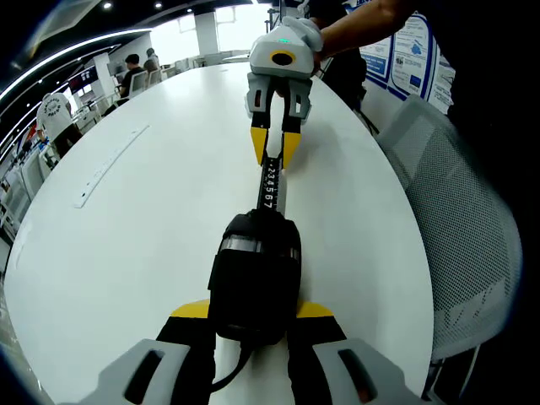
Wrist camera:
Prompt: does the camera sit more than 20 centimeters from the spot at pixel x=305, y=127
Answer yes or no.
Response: yes

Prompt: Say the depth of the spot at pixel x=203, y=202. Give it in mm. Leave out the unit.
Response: 217

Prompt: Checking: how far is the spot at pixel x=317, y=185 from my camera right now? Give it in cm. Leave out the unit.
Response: 22.8

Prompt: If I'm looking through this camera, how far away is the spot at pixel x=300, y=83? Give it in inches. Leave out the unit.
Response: 7.7

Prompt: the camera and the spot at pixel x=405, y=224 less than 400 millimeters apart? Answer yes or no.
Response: yes

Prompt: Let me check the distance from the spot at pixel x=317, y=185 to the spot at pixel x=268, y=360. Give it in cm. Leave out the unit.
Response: 21.0

